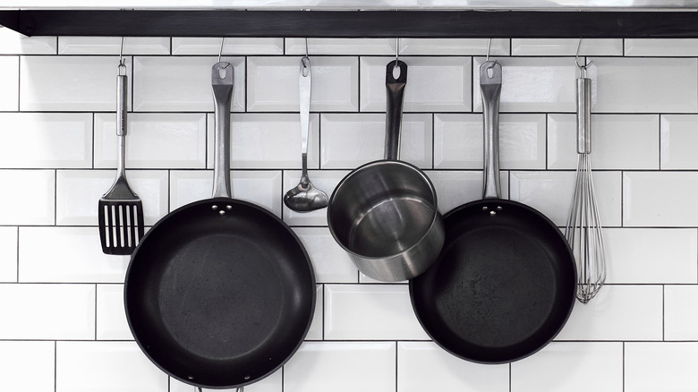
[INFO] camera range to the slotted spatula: 1.32 meters.
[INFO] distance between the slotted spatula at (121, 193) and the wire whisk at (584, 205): 0.71 meters.
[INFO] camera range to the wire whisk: 1.33 meters.
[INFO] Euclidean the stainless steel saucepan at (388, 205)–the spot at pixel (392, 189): 0.03 meters.
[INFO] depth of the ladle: 1.32 meters.
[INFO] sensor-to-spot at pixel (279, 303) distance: 1.34 meters.
